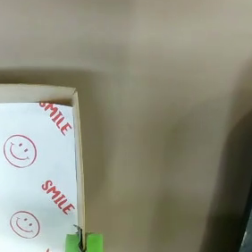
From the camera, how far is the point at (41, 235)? Roughly 15.2 cm from the viewpoint.
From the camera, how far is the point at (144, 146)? Roughly 16.1 cm from the viewpoint.
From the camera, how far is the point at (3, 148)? Roughly 14.2 cm from the viewpoint.
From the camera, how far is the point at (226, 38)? Roughly 15.1 cm from the viewpoint.
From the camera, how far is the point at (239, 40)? Roughly 15.1 cm from the viewpoint.
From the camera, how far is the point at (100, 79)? Roughly 15.4 cm from the viewpoint.
